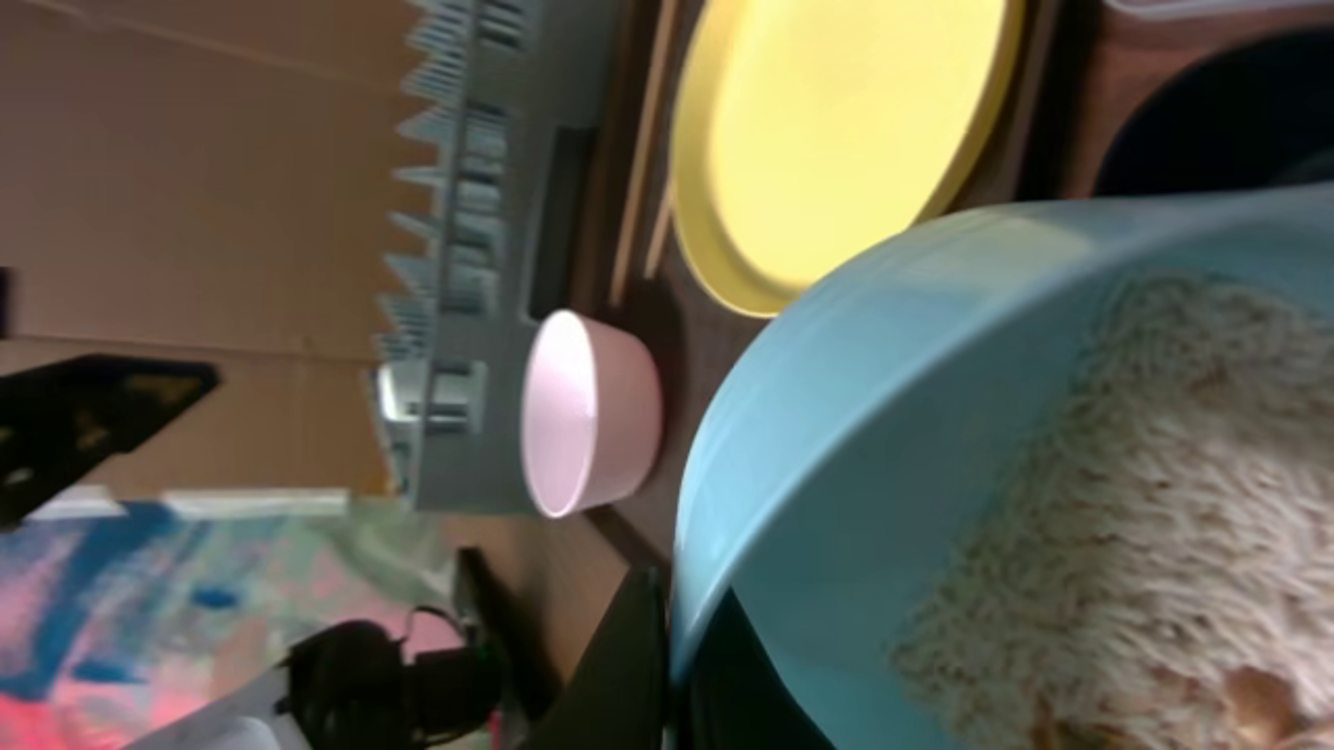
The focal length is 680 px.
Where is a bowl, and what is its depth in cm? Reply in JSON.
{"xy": [576, 417], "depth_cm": 44.3}
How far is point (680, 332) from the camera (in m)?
0.362
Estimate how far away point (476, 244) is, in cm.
48.6
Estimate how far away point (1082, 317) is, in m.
0.119
